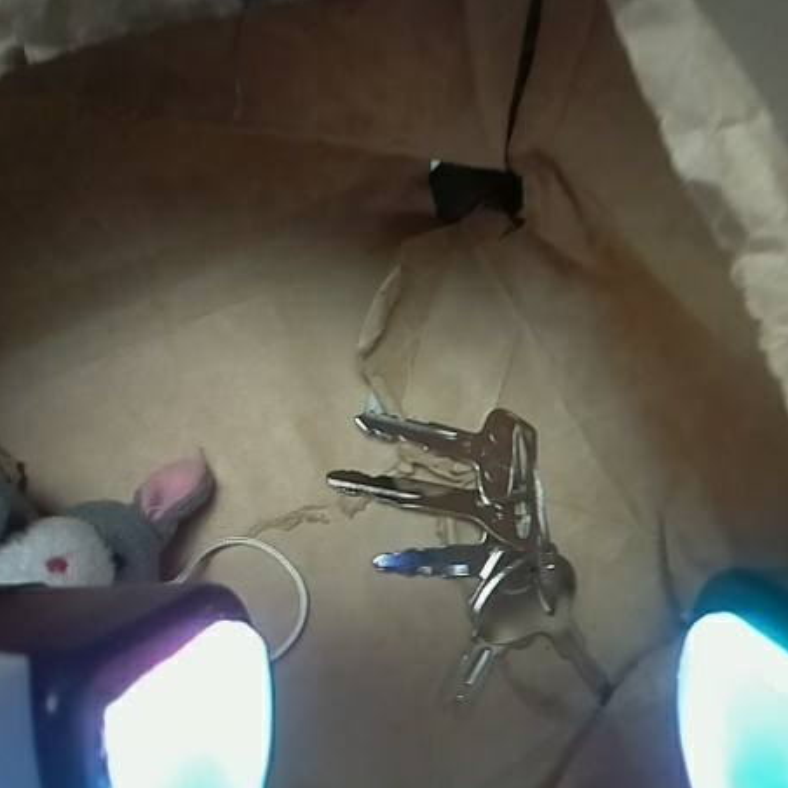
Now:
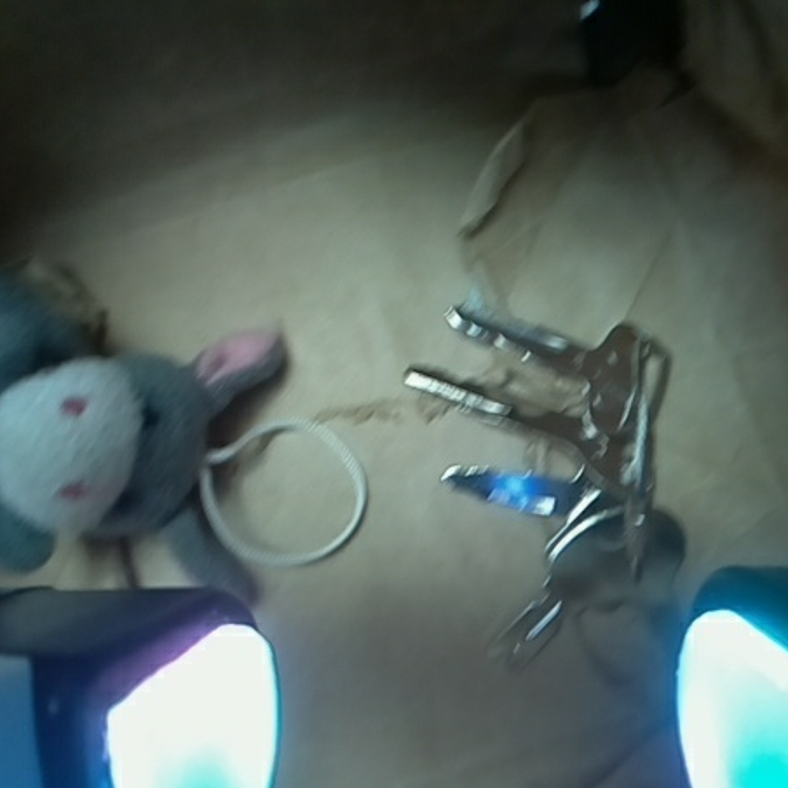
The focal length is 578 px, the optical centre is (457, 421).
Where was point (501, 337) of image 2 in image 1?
[402, 434]
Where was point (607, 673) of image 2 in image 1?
[536, 697]
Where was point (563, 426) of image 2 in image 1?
[465, 499]
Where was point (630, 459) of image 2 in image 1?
[521, 516]
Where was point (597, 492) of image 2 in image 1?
[502, 548]
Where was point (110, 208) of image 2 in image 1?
[15, 362]
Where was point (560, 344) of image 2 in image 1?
[451, 432]
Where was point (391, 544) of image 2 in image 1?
[337, 631]
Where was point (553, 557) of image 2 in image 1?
[477, 610]
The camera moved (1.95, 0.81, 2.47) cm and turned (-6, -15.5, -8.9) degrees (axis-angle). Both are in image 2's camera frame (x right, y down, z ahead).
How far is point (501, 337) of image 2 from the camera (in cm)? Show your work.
Match in image 1: (402, 434)
Lens distortion: small
Corrected for the turn = (402, 434) rotated by (6, 15.5, 8.9) degrees = (563, 377)
Shift in x = 563 − 501 = 62 px
Pixels from centre = 563 − 457 = 106 px
Depth = (focal length × move right − pixels from centre × move ahead) ÷ shift = (578 × 1.95 − 106 × 2.47) ÷ 62 = (1127.1 − 261.82) ÷ 62 = 865.28 ÷ 62 = 14.0 cm
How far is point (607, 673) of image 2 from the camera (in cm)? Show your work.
Match in image 1: (536, 697)
Lens distortion: small
Corrected for the turn = (536, 697) rotated by (6, 15.5, 8.9) degrees = (656, 662)
Shift in x = 656 − 607 = 49 px
Pixels from centre = 656 − 457 = 199 px
Depth = (focal length × move right − pixels from centre × move ahead) ÷ shift = (578 × 1.95 − 199 × 2.47) ÷ 49 = (1127.1 − 491.53) ÷ 49 = 635.57 ÷ 49 = 13.0 cm
